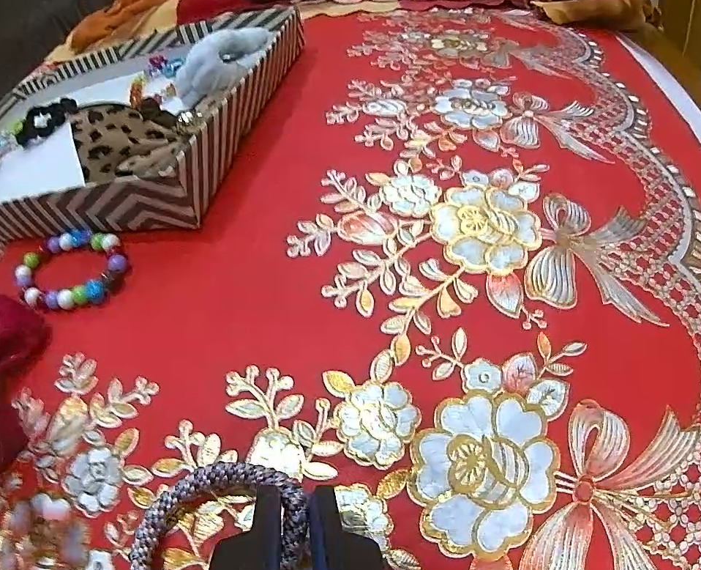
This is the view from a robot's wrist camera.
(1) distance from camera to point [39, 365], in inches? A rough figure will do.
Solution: 7 inches
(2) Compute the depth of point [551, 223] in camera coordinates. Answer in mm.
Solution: 194 millimetres
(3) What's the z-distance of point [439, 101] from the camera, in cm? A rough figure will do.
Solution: 27 centimetres
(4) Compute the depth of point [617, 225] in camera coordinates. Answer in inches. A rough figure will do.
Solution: 8 inches
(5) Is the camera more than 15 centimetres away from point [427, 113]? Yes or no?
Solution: yes
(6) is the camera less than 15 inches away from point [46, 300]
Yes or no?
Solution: yes
